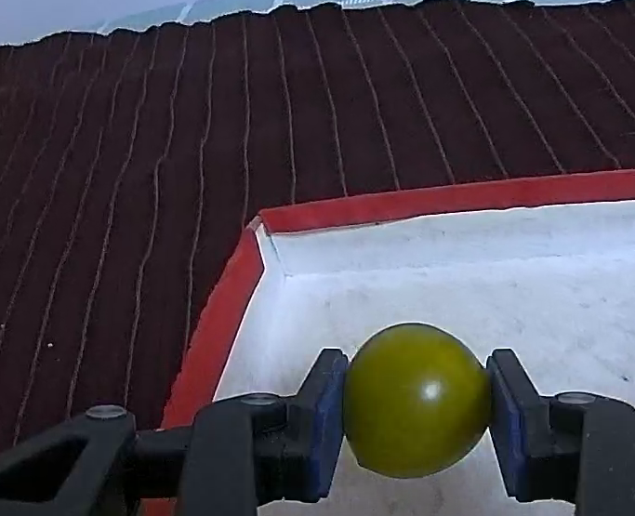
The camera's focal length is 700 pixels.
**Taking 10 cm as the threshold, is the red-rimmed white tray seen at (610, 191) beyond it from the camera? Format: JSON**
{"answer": true}

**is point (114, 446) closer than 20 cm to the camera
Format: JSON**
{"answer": true}

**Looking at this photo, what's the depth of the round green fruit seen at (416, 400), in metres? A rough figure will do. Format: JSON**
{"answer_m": 0.13}

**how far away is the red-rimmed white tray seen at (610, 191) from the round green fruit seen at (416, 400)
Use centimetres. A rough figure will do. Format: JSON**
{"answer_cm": 14}

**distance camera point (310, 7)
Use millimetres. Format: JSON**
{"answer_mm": 472}

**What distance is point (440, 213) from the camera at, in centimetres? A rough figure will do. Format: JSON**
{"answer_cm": 25}

